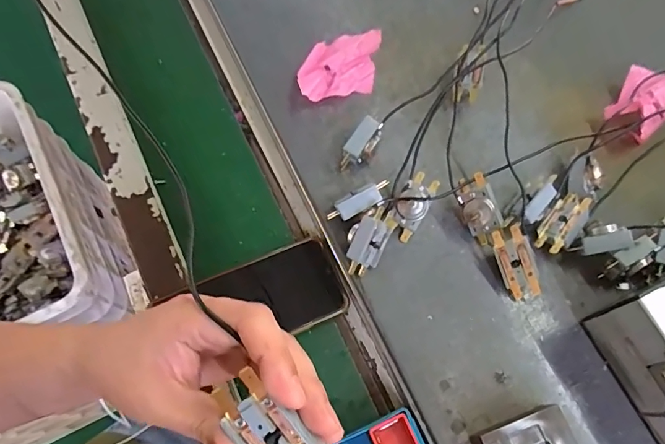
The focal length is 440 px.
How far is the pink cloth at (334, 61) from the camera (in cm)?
43.1
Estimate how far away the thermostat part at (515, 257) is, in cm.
37.3
